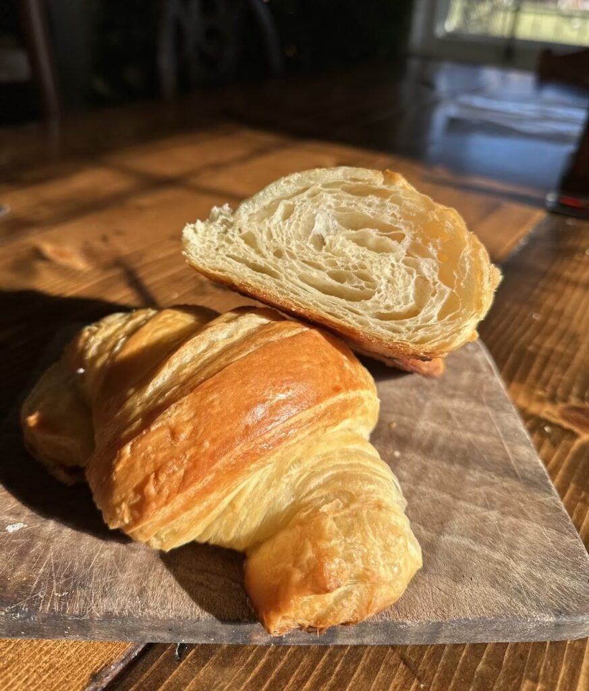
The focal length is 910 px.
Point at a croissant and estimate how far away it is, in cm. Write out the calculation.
Pixel: (234, 453)
Edge pixels: (65, 351), (419, 567)
Size in pixels = √((419 − 65)² + (567 − 351)²) = 415 px
Real size ≈ 12.5 cm
Depth = focal length × real size ÷ size in pixels = 910 × 12.5 ÷ 415 = 27.4 cm
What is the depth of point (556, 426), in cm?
36.6
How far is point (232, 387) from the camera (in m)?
0.273
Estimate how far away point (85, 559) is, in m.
0.272
